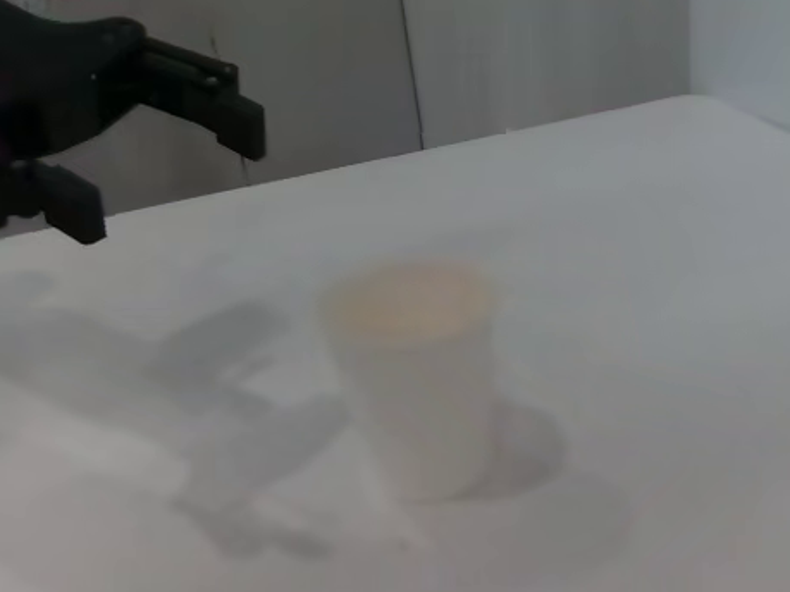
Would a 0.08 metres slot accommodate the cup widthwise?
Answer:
yes
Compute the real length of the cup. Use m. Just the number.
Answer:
0.098
